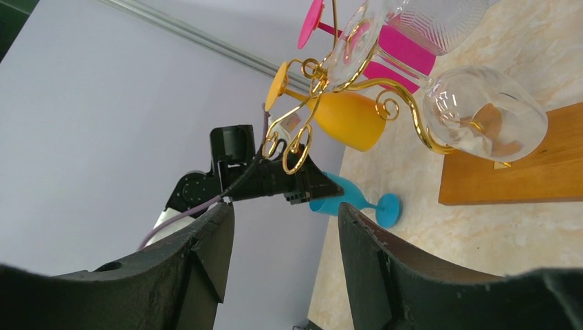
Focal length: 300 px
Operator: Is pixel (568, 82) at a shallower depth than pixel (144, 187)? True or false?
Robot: true
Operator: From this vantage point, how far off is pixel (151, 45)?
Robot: 845 mm
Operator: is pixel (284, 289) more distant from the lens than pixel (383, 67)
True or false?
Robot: true
